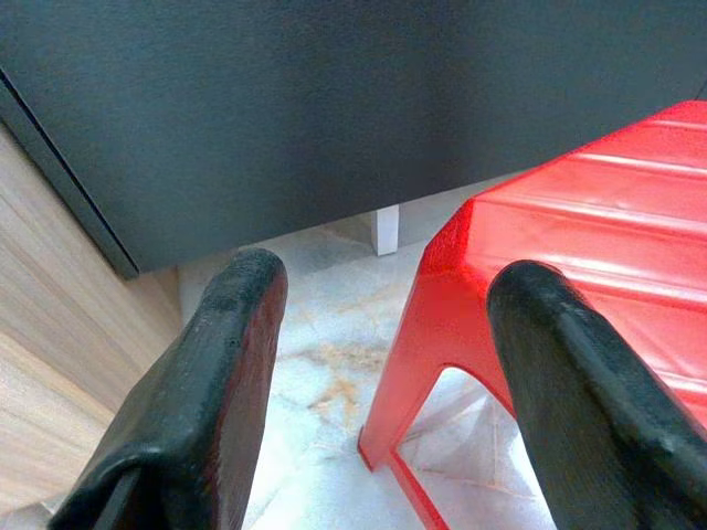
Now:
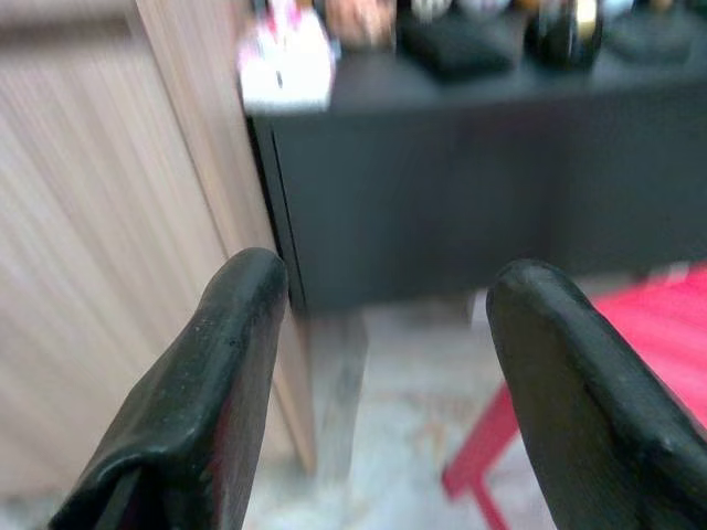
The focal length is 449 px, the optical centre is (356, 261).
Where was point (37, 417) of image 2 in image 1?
out of view
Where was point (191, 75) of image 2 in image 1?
out of view
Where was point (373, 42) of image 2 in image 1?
out of view
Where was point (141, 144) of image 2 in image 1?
out of view
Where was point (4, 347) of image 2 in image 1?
out of view
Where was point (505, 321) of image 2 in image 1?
on the gripper
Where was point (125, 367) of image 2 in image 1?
out of view
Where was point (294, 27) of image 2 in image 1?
out of view
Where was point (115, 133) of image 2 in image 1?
out of view
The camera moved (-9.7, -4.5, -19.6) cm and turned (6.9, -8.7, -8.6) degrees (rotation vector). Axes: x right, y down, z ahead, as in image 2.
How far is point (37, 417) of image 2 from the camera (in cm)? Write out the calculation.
In image 1: out of view, so can't triangulate
Estimated depth ≈ 55.5 cm
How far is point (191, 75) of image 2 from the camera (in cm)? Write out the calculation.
In image 1: out of view, so can't triangulate
Estimated depth ≈ 31.3 cm
